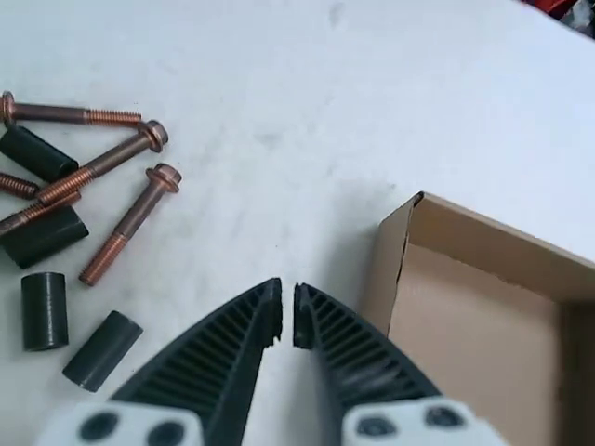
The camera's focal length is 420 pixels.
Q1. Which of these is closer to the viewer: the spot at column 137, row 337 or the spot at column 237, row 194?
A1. The spot at column 137, row 337.

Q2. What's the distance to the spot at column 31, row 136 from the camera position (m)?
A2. ~0.225 m.

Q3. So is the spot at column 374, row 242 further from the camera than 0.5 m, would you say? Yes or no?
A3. No.

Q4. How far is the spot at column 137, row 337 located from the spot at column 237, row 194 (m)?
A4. ~0.095 m.

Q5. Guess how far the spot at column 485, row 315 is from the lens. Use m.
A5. ~0.264 m.

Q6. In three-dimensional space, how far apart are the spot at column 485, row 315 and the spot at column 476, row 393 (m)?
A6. ~0.047 m.

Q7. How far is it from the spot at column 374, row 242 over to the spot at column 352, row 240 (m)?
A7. ~0.014 m.

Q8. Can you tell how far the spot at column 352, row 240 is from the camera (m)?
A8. ~0.259 m.

